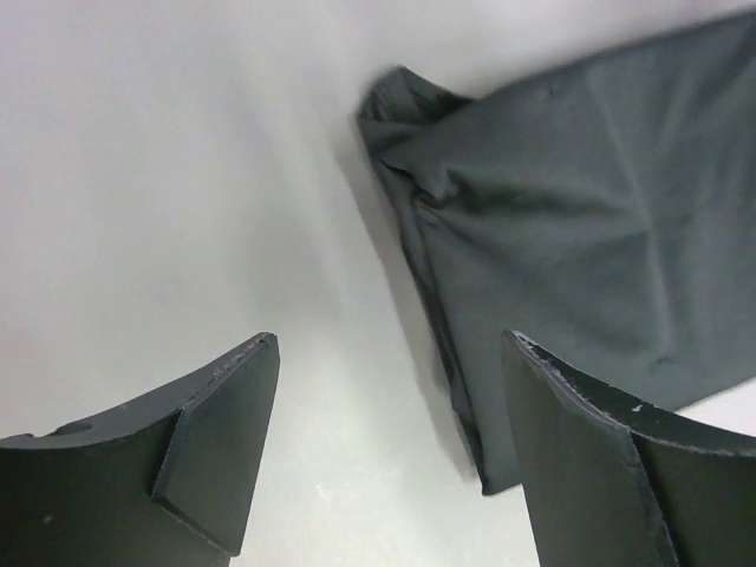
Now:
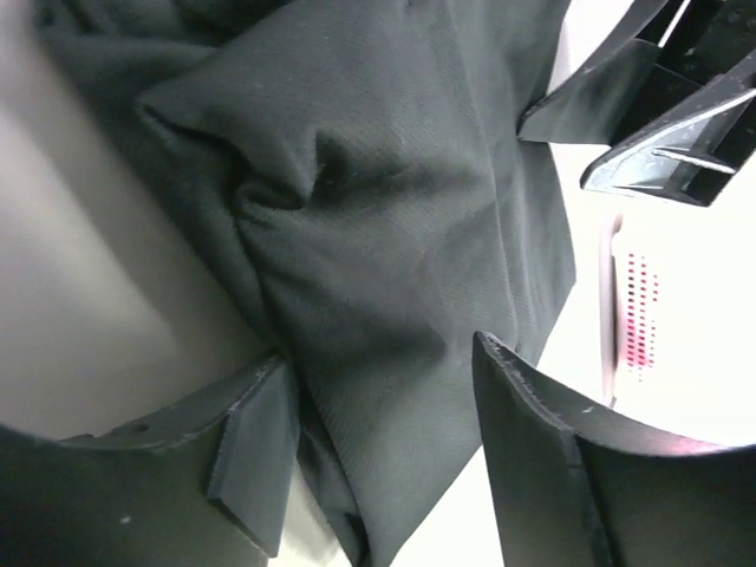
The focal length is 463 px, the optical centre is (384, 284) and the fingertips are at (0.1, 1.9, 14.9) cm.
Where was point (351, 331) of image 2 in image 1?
[488, 300]
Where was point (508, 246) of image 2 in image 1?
[673, 276]
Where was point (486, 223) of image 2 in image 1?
[630, 247]
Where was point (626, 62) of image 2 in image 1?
out of view
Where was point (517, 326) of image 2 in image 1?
[670, 343]
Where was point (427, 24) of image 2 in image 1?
[565, 107]
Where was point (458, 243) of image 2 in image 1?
[596, 258]
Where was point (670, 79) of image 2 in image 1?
out of view
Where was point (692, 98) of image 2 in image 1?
out of view
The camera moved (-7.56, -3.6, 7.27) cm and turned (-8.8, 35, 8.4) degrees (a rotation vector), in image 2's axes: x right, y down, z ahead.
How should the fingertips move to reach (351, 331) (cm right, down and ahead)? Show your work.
In image 1: (488, 300)
Lens distortion: small
Without the rotation = (488, 300) rotated by (8.8, -35, -8.4) degrees = (189, 231)
Shift in x = 189 - 351 = -162 px
Pixels from centre = 189 - 384 = -195 px
Depth = (focal length · move right - pixels from centre · move ahead) / shift = (463 · (-7.56) - (-195) · 7.27) / (-162) = (-3500.28 - (-1417.65)) / (-162) = -2082.63 / (-162) = 12.9 cm
Right of the camera = (x - centre x) · depth / focal length = (351 - 384) · 12.9 / 463 = -0.9 cm
Down from the camera = (y - centre y) · depth / focal length = (331 - 284) · 12.9 / 463 = 1.3 cm
Offset = (right, down, depth) - fingertips = (-0.9, 1.3, 12.9) - (0.1, 1.9, 14.9) = (-1.0, -0.6, -2.0) cm
Between the fingers? no
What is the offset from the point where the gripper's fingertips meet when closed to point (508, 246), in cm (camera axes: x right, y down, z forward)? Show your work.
In image 1: (673, 276)
Lens distortion: small
Without the rotation = (673, 276) rotated by (8.8, -35, -8.4) degrees = (353, 192)
Shift in x = 353 - 508 = -155 px
Pixels from centre = 353 - 384 = -31 px
Depth = (focal length · move right - pixels from centre · move ahead) / shift = (463 · (-7.56) - (-31) · 7.27) / (-155) = (-3500.28 - (-225.37)) / (-155) = -3274.91 / (-155) = 21.1 cm
Right of the camera = (x - centre x) · depth / focal length = (508 - 384) · 21.1 / 463 = 5.7 cm
Down from the camera = (y - centre y) · depth / focal length = (246 - 284) · 21.1 / 463 = -1.7 cm
Offset = (right, down, depth) - fingertips = (5.7, -1.7, 21.1) - (0.1, 1.9, 14.9) = (5.6, -3.6, 6.2) cm
Between the fingers? no
